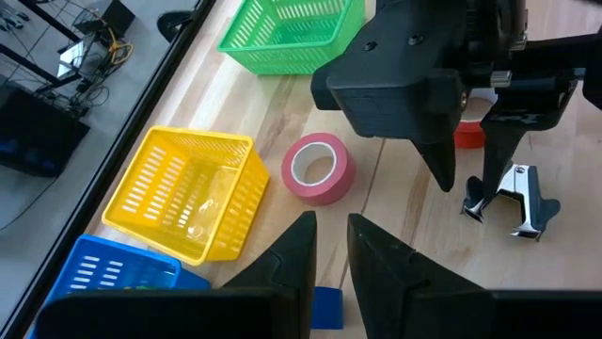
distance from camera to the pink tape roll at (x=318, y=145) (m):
0.27
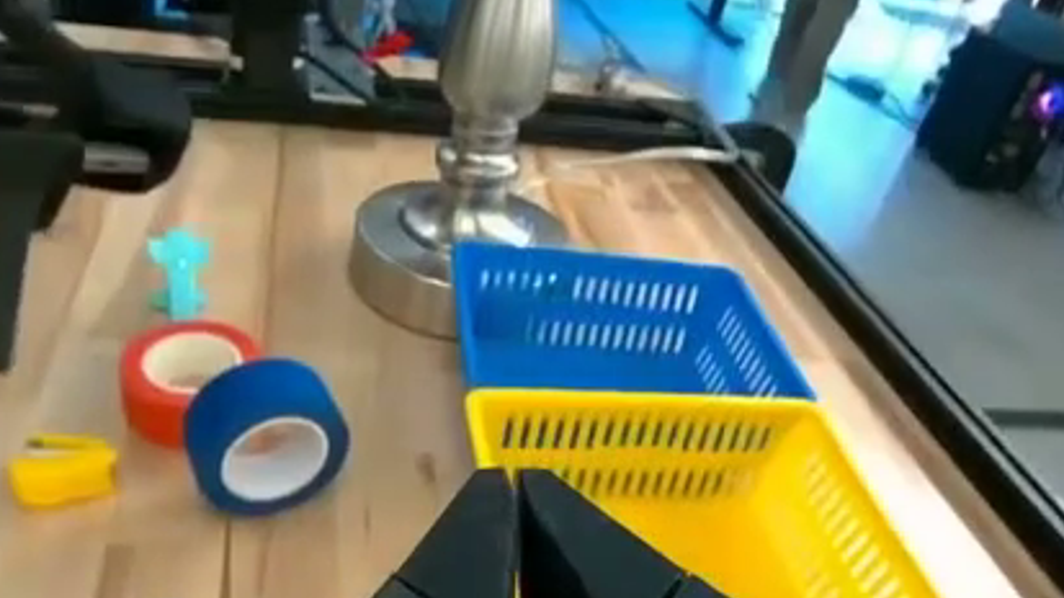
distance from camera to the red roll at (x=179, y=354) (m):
0.38
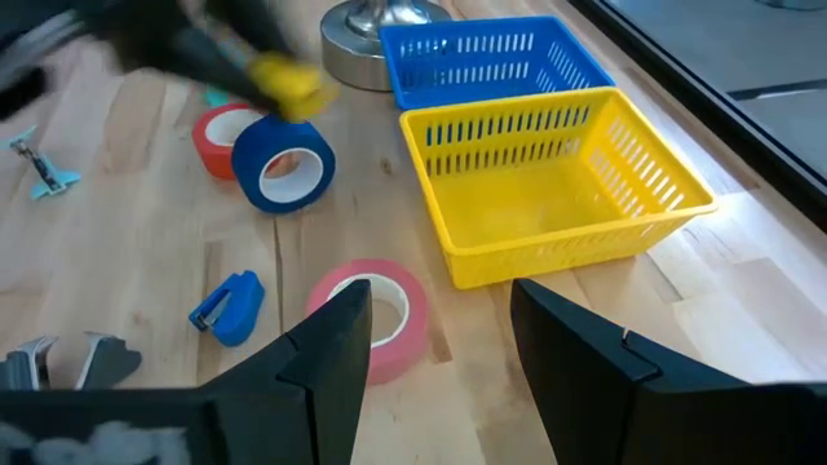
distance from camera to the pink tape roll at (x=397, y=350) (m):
0.20
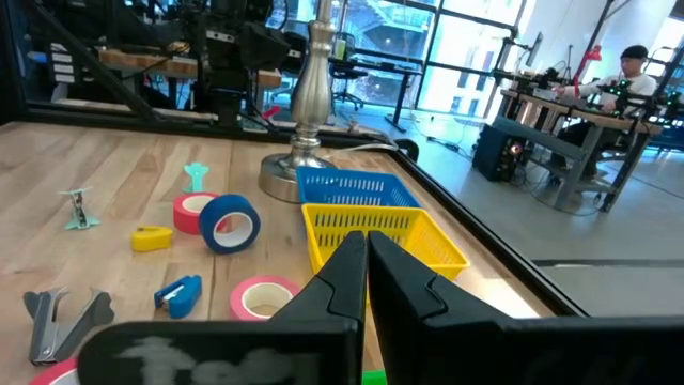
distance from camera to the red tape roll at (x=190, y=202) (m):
0.42
